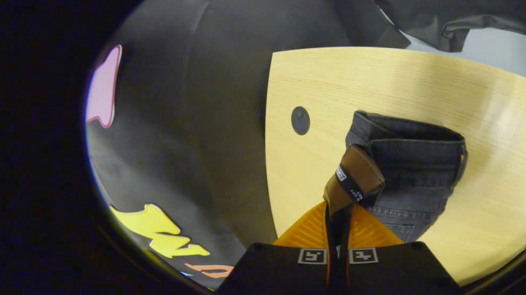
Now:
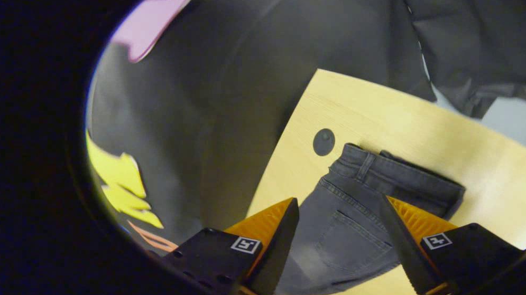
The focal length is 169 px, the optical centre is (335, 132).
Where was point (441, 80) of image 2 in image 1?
[406, 24]
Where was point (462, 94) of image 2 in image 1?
[433, 32]
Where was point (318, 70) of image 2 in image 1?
[274, 54]
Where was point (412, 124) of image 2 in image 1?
[380, 78]
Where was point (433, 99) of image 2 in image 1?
[406, 43]
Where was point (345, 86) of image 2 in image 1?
[303, 60]
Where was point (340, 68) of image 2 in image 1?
[295, 43]
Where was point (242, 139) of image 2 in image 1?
[232, 145]
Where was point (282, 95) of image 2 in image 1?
[248, 90]
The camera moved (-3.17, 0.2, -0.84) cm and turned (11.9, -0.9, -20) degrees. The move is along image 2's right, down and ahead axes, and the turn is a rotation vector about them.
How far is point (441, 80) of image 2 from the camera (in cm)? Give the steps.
Same point in image 1: (406, 24)
Lens distortion: too large to triangulate
Depth ≈ 69.3 cm
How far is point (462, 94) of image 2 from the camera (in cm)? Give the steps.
Same point in image 1: (433, 32)
Lens distortion: too large to triangulate
Depth ≈ 69.6 cm
